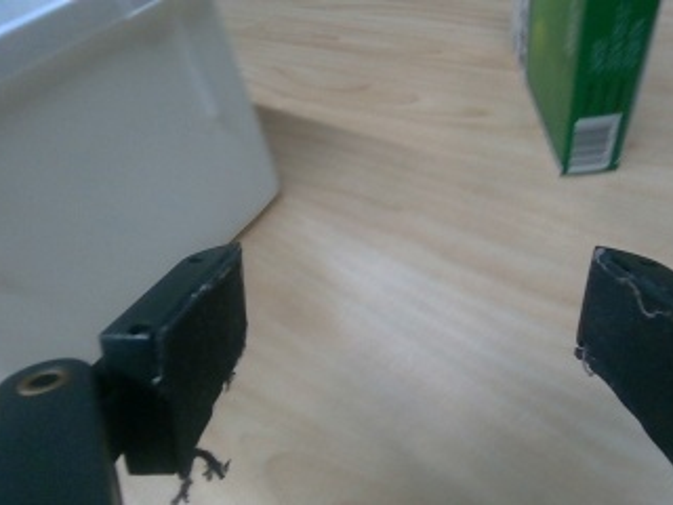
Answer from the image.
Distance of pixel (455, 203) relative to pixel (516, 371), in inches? Pixel (455, 203) lies at a distance from pixel (516, 371) of about 3.7 in.
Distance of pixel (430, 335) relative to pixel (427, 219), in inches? Pixel (430, 335) lies at a distance from pixel (427, 219) of about 2.6 in.
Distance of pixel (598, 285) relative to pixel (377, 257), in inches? Pixel (598, 285) lies at a distance from pixel (377, 257) of about 5.4 in.
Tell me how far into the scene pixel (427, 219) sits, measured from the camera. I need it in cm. Relative to the camera, pixel (427, 219) sits at a depth of 22.7 cm.
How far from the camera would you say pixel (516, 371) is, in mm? The camera sees pixel (516, 371) at a depth of 167 mm.
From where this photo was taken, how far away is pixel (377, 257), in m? From where the picture was taken, pixel (377, 257) is about 0.218 m away.
